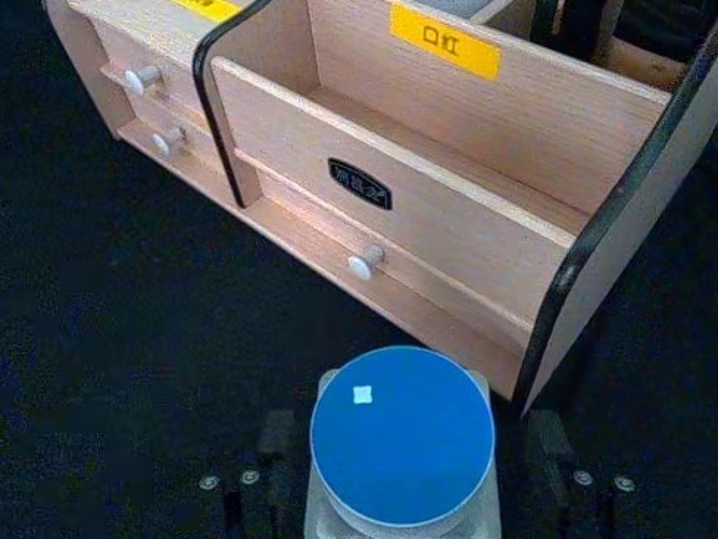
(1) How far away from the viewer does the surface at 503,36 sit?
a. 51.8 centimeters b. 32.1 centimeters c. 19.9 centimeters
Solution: c
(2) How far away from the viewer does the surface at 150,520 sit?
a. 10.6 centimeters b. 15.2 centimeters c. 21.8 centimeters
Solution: c
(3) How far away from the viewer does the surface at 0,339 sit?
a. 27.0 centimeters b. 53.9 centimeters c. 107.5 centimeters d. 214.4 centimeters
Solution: a
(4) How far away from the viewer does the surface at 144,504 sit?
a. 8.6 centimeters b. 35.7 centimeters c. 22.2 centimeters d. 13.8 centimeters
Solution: c
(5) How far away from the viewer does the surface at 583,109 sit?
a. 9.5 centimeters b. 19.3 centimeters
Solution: b
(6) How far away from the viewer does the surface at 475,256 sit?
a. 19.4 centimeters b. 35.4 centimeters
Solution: a
